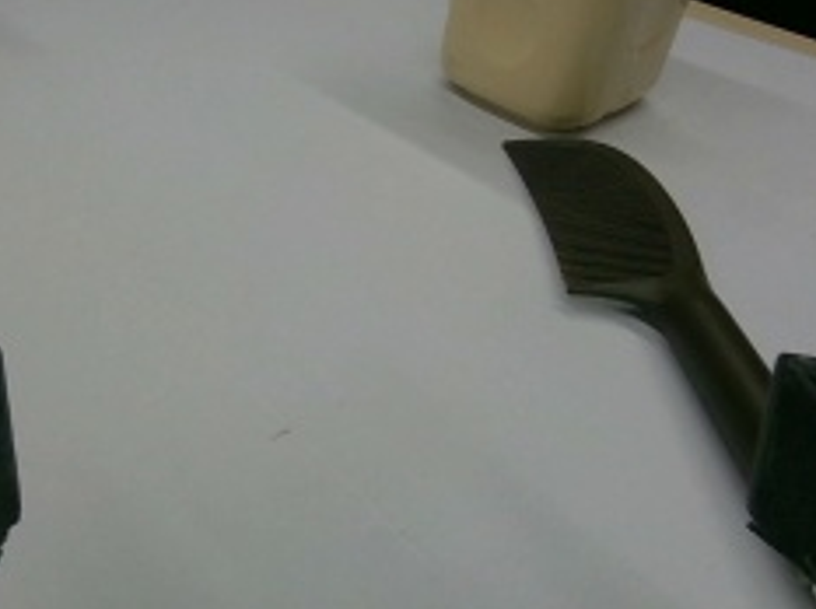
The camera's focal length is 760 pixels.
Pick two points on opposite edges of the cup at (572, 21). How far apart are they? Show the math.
Physical size ≈ 9.5 cm
Endpoints: (446, 21), (677, 21)
Size in the image = 677 − 446 = 231 px
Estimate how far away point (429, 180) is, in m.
0.296
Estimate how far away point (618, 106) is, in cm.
32.9
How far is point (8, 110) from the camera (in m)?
0.324
